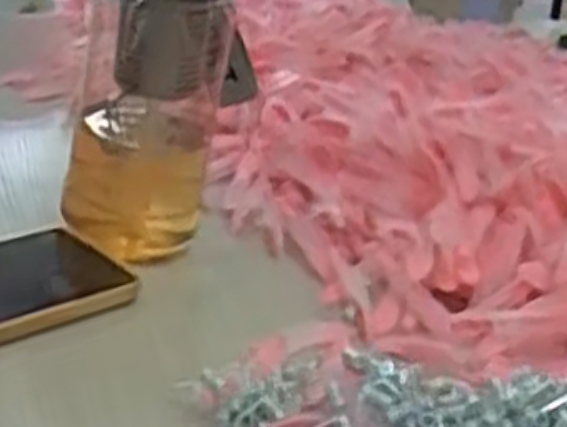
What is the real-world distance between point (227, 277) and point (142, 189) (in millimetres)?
72

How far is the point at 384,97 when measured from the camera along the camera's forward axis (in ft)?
2.484

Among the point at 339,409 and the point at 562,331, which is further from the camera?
the point at 562,331

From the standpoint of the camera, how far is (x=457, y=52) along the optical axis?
1101 millimetres

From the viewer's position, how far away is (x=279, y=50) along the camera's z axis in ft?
2.992

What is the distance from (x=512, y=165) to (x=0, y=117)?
378 millimetres

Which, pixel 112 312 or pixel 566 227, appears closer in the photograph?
pixel 112 312

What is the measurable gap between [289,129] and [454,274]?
0.182 metres

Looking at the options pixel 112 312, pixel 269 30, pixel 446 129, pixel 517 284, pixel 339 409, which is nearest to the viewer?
pixel 339 409

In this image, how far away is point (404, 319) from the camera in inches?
25.40

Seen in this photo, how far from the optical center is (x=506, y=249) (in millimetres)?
681

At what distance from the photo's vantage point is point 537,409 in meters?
0.513

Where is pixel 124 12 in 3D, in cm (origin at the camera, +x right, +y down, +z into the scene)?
(-8.6, -10.8, 61.1)

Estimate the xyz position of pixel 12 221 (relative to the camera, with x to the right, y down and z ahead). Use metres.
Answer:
(-0.167, 0.004, 0.693)

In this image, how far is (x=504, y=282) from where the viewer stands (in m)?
0.662

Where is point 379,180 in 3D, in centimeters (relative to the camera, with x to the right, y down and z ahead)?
(6.1, -2.1, 74.6)

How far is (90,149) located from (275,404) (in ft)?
0.611

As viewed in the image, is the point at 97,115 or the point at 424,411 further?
the point at 97,115

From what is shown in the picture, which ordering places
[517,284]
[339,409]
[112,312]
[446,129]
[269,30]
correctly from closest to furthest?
1. [339,409]
2. [112,312]
3. [517,284]
4. [446,129]
5. [269,30]

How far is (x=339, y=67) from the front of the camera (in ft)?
3.076

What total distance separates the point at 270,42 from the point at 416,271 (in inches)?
12.58

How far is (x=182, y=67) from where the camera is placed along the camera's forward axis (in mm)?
632

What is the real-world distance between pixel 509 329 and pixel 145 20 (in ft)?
0.851
